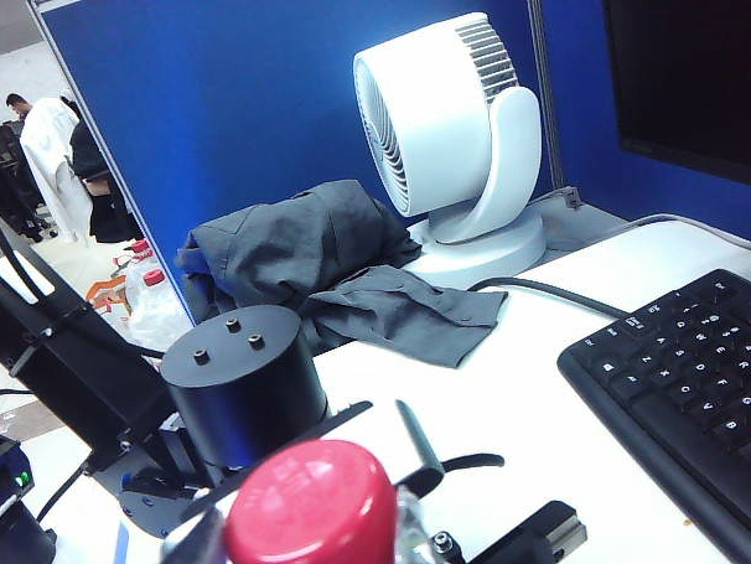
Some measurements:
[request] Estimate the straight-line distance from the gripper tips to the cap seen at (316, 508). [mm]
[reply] 4 mm
